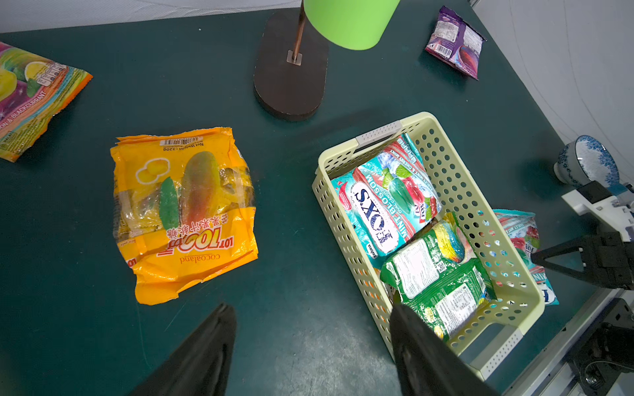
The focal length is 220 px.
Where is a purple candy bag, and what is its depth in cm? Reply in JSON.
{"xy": [454, 44], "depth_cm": 49.0}
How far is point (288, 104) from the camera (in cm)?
35.4
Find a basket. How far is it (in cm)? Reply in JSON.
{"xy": [516, 310], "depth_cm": 29.3}
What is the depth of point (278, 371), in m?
0.268
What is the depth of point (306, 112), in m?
0.358
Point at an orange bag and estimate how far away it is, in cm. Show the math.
Location: (183, 186)
Opposite edges: (176, 135), (191, 286)
Apparent size = √((191 − 176)² + (286 − 135)²) = 152 px
Real size ≈ 16.4 cm
Distance from the camera = focal length × real size / apparent size = 220 × 16.4 / 152 = 23.7 cm
